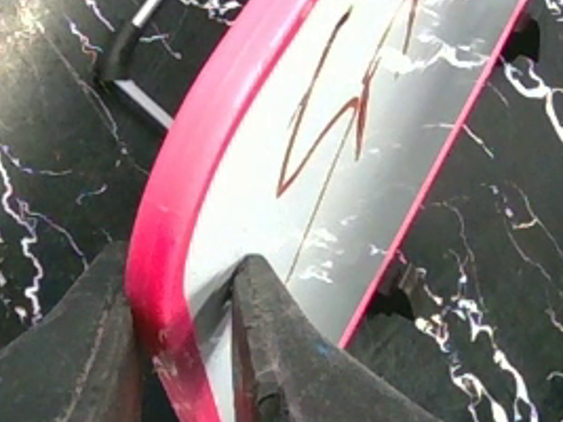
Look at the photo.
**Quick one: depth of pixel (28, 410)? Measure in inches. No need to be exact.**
3 inches.

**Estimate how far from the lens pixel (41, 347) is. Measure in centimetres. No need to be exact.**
It's about 10 centimetres away.

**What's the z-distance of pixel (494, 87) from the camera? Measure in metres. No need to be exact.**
Maybe 0.46 metres.

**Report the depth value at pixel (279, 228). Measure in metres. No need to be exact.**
About 0.16 metres.

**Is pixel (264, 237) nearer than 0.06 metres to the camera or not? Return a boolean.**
false

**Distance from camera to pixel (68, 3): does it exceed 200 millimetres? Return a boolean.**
true

